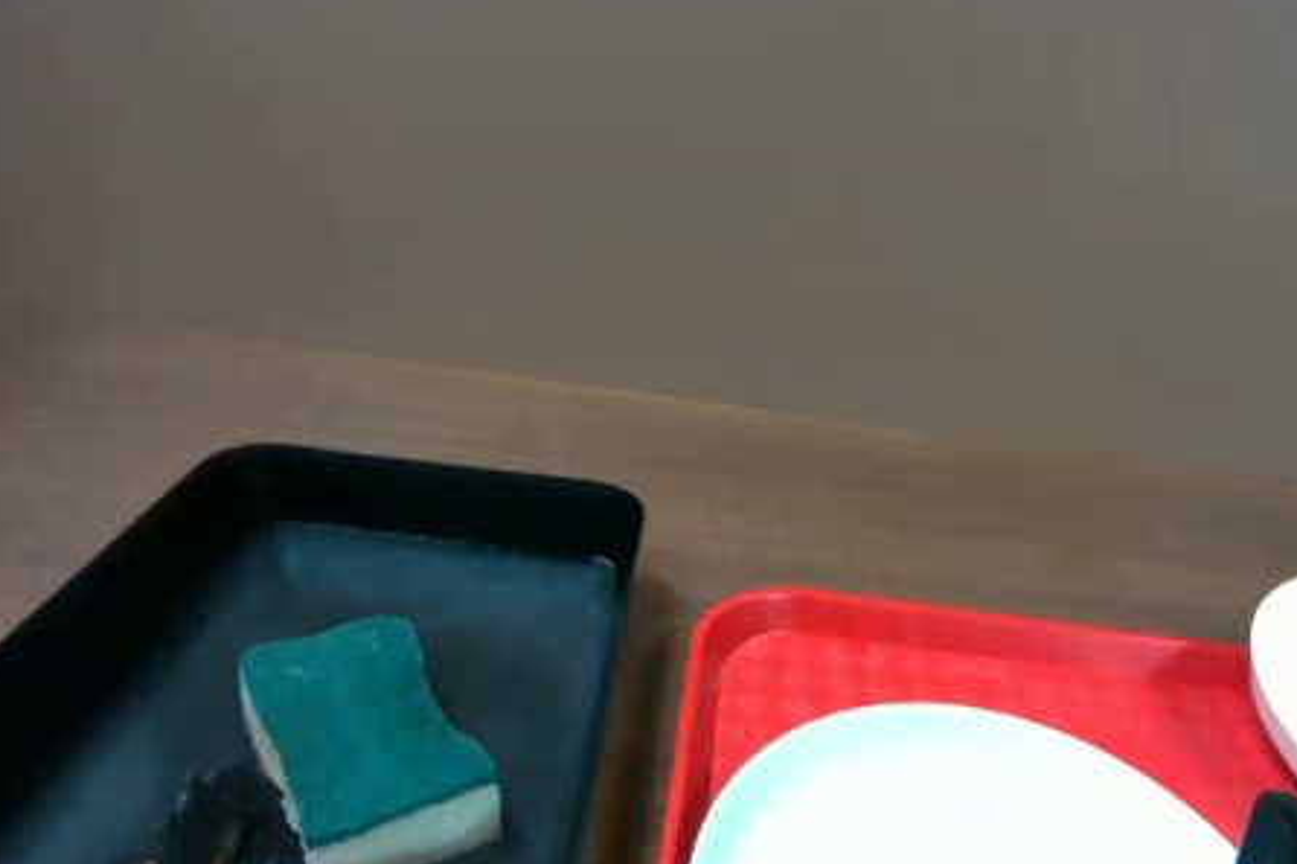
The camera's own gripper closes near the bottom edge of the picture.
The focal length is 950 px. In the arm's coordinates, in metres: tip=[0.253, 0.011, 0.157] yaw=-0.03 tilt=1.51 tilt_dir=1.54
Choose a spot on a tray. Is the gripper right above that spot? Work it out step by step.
Tray: at (15, 795)
Spot straight below the gripper: below the image
Gap right in the image ≈ -0.202 m
Gap up in the image ≈ 0.132 m
Image right, in the arm's axes = (cos(yaw), sin(yaw)) = (cos(-0.03), sin(-0.03)) = (1.000, -0.030)
Image up, in the arm's axes = (-sin(yaw), cos(yaw)) = (0.030, 1.000)
Move = gap right × image right + gap up × image up = -0.202 × (1.000, -0.030) + 0.132 × (0.030, 1.000) = (-0.198, 0.138) m
New position = tip + move = (0.253, 0.011) + (-0.198, 0.138) = (0.055, 0.149) m
Length of the move = √((-0.198)² + 0.138²) = 0.241 m
Lined up (within 0.02 m)? 0.241 ≥ 0.02, so no
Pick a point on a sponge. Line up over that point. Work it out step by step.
Sponge: at (382, 775)
Spot straight below the gripper: below the image
Gap right in the image ≈ -0.091 m
Gap up in the image ≈ 0.129 m
Image right, in the arm's axes = (cos(yaw), sin(yaw)) = (cos(-0.03), sin(-0.03)) = (1.000, -0.030)
Image up, in the arm's axes = (-sin(yaw), cos(yaw)) = (0.030, 1.000)
Move = gap right × image right + gap up × image up = -0.091 × (1.000, -0.030) + 0.129 × (0.030, 1.000) = (-0.087, 0.132) m
New position = tip + move = (0.253, 0.011) + (-0.087, 0.132) = (0.166, 0.143) m
Length of the move = √((-0.087)² + 0.132²) = 0.158 m
Lined up to begin with (within 0.02 m)? 0.158 ≥ 0.02, so no
